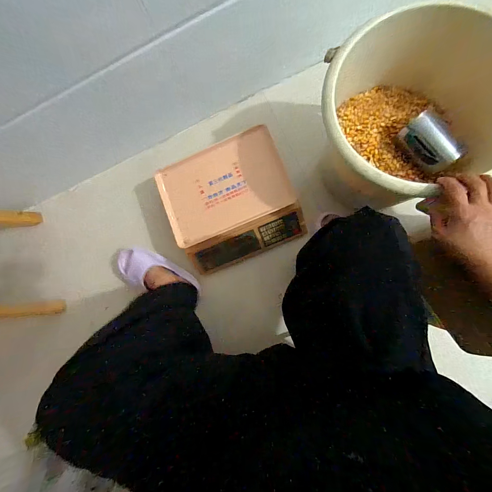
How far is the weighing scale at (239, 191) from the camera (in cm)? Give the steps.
Endpoints: (170, 227), (289, 178)
Real span ≈ 35.5 cm
Span in pixels = √((289 − 170)² + (227 − 178)²) = 129 px
Focal length ≈ 250 px
Depth = focal length × real span ÷ span in pixels = 250 × 35.5 ÷ 129 = 68.8 cm
